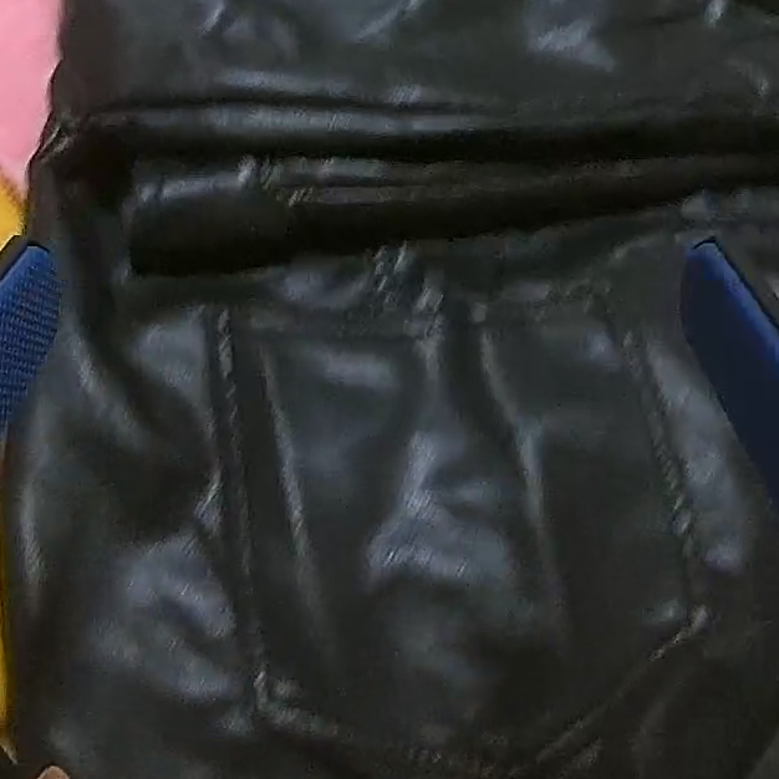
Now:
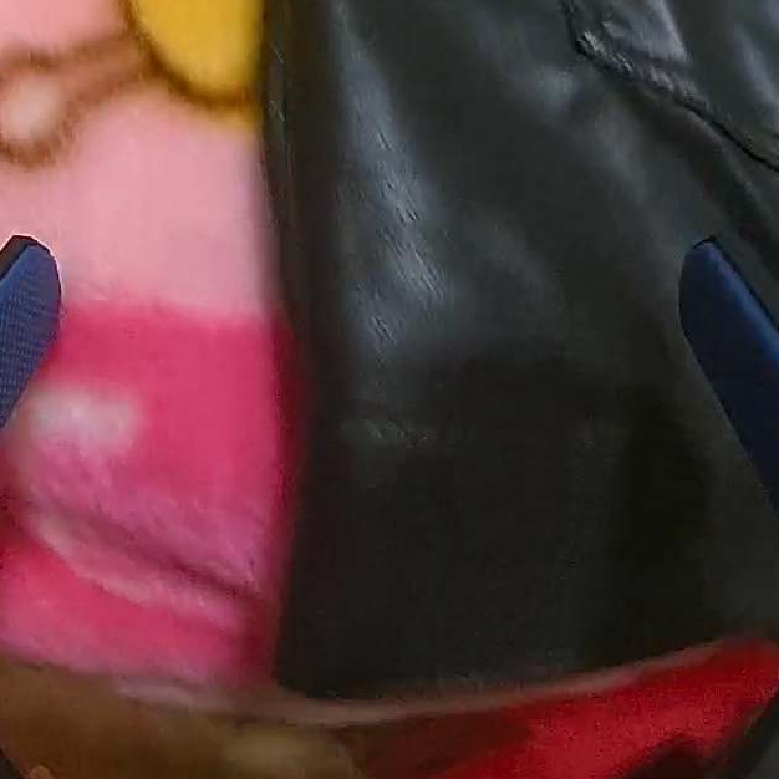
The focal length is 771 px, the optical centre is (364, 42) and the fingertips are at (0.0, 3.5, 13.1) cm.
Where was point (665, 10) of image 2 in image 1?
[335, 655]
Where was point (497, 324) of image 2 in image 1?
out of view
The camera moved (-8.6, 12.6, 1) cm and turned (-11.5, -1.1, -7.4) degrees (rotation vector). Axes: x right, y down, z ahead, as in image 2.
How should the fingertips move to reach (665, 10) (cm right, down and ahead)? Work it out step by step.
Match in image 1: (335, 655)
Lens distortion: too large to triangulate
Depth by eye ≈ 15.9 cm
Right of the camera ≈ 6.6 cm
Down from the camera ≈ -0.7 cm
Offset = (right, down, depth) − fingertips = (6.6, -0.7, 15.9) − (0.0, 3.5, 13.1) = (6.6, -4.2, 2.8) cm
Between the fingers? no
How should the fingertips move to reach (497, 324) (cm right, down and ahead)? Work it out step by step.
Match in image 1: out of view, so can't triangulate
Depth by eye ≈ 11.1 cm
Right of the camera ≈ 2.0 cm
Down from the camera ≈ 4.3 cm
Offset = (right, down, depth) − fingertips = (2.0, 4.3, 11.1) − (0.0, 3.5, 13.1) = (2.0, 0.8, -2.0) cm
Between the fingers? maybe
